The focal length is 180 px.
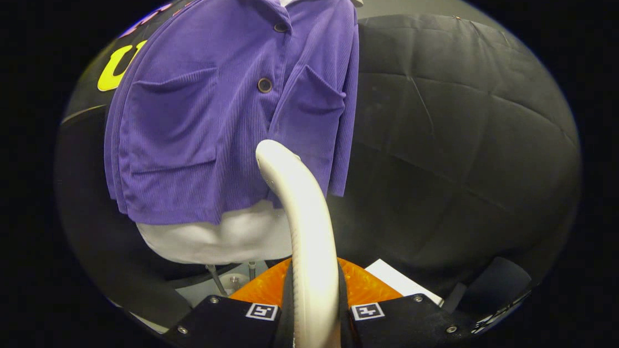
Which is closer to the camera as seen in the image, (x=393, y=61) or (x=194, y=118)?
(x=194, y=118)

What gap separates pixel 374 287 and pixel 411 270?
712 millimetres

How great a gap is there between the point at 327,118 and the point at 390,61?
2.084 feet

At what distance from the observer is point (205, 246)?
0.231 meters

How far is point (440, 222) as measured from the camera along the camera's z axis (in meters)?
0.485

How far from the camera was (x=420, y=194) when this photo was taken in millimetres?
550

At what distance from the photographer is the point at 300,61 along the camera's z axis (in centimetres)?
21.8

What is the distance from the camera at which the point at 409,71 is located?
52.4 cm

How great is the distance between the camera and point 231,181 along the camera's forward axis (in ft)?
0.732

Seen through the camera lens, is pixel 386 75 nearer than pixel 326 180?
No

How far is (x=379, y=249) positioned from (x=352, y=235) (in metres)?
0.156

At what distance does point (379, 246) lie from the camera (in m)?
0.680

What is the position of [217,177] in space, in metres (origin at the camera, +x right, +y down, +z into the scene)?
(-0.115, 0.004, 0.206)

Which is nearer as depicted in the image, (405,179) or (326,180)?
(326,180)

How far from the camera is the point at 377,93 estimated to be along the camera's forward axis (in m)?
0.648

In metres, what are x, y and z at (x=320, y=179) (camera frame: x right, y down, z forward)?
(0.018, 0.010, 0.313)

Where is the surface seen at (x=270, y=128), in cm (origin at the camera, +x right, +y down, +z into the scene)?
(-5.2, -7.0, 23.1)

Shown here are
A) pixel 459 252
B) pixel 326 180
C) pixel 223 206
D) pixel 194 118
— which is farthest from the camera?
pixel 459 252

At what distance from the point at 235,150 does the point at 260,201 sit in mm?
94

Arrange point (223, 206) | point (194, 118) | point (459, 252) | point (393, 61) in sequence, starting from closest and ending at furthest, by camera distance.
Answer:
point (194, 118) < point (223, 206) < point (459, 252) < point (393, 61)

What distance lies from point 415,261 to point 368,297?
689 millimetres

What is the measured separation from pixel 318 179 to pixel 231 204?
0.151 meters

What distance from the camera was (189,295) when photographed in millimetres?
400
